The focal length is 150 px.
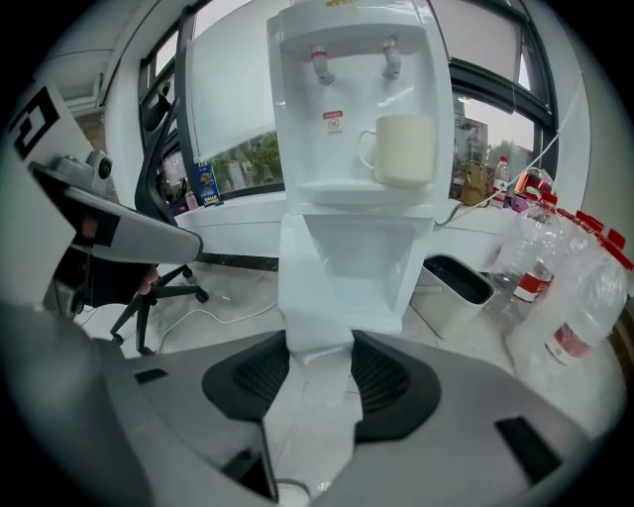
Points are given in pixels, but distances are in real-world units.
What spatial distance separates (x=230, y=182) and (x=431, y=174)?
4.205 ft

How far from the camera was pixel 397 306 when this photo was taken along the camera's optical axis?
416mm

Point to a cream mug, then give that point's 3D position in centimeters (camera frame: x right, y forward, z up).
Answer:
(401, 150), at (10.3, 15.0, 13.5)

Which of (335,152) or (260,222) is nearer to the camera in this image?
(335,152)

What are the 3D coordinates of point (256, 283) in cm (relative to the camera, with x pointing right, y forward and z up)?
(-33.7, 75.9, -13.7)

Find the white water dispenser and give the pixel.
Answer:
[352, 150]

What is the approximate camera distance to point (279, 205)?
0.611 m

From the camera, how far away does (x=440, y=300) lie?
14.87 inches

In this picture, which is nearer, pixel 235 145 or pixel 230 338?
pixel 230 338

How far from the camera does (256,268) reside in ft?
2.857

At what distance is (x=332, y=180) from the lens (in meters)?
0.255

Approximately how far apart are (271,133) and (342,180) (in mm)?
852

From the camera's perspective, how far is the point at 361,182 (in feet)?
0.733

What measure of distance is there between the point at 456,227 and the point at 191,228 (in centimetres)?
150.5

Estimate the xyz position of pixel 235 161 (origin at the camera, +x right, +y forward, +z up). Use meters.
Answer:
(-0.605, 0.891, 0.694)

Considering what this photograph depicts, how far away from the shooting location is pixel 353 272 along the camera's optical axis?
53.1 centimetres

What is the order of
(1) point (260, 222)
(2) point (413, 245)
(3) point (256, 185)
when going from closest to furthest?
(2) point (413, 245)
(1) point (260, 222)
(3) point (256, 185)

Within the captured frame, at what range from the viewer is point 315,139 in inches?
9.16

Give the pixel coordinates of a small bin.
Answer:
(451,292)

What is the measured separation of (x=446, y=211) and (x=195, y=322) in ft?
3.869
